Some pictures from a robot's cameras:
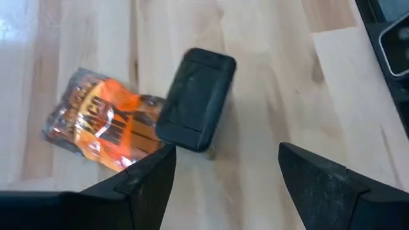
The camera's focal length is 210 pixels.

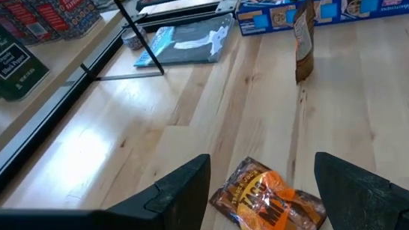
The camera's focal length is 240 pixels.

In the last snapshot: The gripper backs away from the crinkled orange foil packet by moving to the left.
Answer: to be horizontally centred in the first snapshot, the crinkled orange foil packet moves right.
